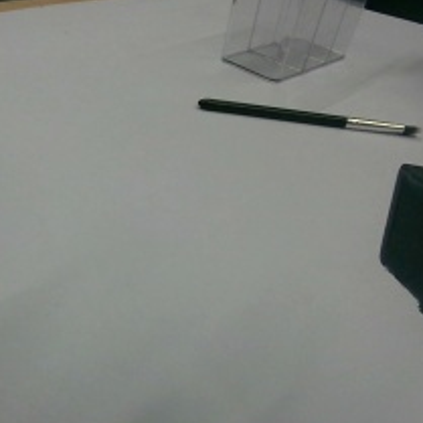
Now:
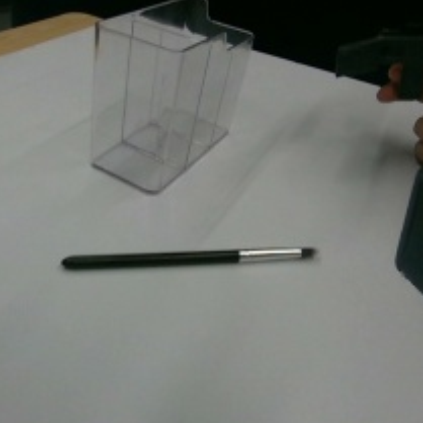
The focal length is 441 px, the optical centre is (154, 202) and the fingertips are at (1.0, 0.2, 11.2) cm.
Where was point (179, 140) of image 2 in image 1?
[297, 55]
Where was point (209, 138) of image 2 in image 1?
[325, 57]
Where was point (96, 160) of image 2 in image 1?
[227, 57]
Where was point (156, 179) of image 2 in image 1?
[279, 73]
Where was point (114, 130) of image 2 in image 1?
[243, 42]
